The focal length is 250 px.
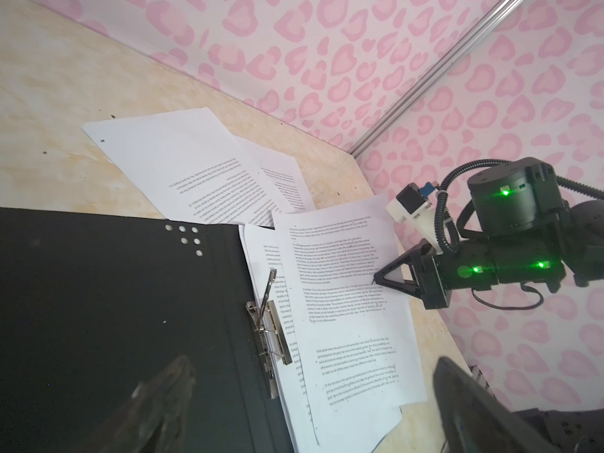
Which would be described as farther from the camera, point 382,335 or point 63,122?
point 382,335

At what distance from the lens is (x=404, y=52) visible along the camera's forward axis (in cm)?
67.2

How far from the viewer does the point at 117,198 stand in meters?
0.276

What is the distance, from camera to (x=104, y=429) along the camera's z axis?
0.213 ft

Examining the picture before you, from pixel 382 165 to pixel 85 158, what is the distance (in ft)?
2.651

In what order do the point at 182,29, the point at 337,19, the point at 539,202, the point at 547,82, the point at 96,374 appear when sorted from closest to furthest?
the point at 96,374, the point at 539,202, the point at 182,29, the point at 337,19, the point at 547,82

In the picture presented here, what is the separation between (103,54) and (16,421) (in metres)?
0.411

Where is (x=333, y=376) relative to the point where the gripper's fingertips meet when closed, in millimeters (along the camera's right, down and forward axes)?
(39, 133, 237)

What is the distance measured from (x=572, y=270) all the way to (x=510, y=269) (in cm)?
4.8

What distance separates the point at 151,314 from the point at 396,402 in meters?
0.356

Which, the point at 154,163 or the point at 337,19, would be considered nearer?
the point at 154,163

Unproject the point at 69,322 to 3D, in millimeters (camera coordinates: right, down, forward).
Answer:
(-177, 68, 200)

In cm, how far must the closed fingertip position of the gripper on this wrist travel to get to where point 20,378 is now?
20.4

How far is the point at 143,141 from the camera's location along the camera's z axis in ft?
1.102

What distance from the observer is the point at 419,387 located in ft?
1.289

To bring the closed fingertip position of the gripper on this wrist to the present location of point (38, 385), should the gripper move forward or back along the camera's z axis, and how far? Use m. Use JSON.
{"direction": "forward", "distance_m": 0.080}

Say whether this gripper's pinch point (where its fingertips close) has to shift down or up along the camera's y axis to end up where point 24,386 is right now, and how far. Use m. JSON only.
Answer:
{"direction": "down", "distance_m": 0.046}

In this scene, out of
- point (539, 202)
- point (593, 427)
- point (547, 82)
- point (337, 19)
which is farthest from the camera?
point (547, 82)

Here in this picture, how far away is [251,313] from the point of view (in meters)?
0.299

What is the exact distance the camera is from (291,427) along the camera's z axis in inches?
10.22

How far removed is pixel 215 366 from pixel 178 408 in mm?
183

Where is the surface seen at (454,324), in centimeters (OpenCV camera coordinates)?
(44.3, 26.7, 72.1)

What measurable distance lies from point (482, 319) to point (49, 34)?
3.268 ft

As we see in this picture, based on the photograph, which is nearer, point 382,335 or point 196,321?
point 196,321

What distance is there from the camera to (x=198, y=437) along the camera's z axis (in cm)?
21.4

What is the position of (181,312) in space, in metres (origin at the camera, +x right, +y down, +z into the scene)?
(-0.118, 0.079, 0.256)

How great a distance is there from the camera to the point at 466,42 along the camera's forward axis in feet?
2.290
